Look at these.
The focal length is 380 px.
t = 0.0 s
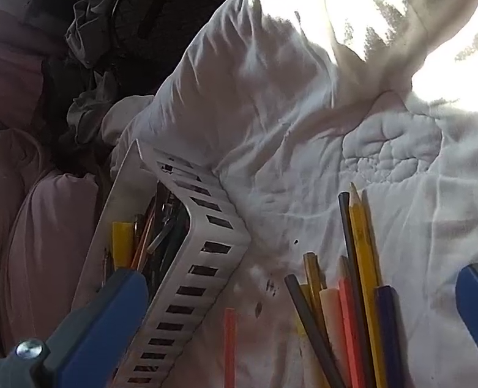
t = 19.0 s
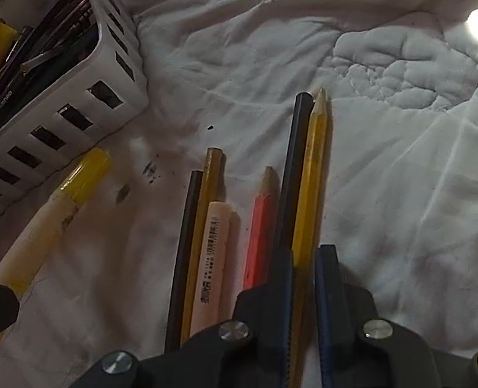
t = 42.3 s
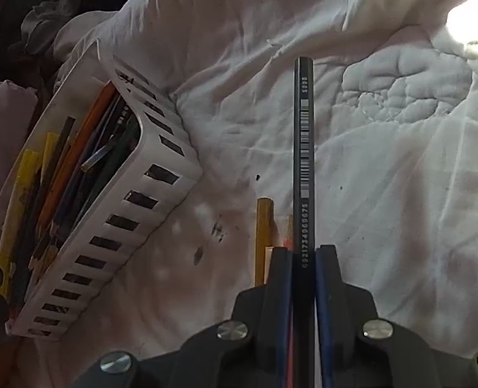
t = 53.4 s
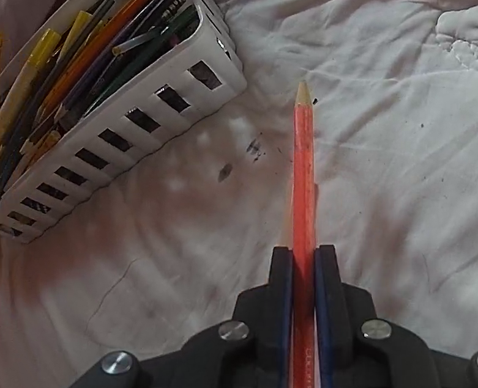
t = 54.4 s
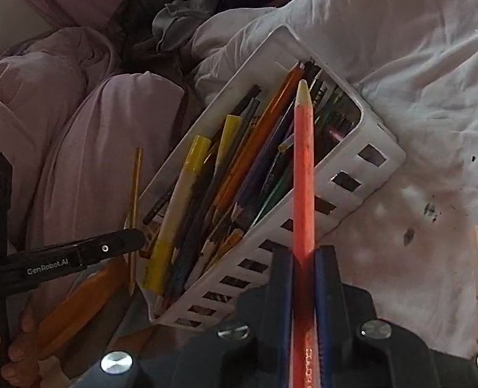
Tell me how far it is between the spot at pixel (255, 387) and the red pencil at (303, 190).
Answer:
0.073 meters.
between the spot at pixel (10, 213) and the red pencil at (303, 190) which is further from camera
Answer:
The spot at pixel (10, 213).
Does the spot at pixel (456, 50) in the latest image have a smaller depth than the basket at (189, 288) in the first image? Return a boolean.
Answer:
True
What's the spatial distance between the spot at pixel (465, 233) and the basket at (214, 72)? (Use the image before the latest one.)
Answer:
0.158 meters.
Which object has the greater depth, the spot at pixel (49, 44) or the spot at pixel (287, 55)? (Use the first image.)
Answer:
The spot at pixel (49, 44).
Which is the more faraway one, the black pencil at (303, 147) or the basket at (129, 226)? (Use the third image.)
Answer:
The basket.
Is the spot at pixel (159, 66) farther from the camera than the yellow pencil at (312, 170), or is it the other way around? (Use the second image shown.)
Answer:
The spot at pixel (159, 66).
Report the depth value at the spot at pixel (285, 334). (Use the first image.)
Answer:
0.241 meters.
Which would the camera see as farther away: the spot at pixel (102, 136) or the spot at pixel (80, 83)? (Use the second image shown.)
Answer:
The spot at pixel (102, 136).
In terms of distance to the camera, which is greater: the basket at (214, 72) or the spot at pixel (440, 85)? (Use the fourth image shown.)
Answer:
The basket at (214, 72).
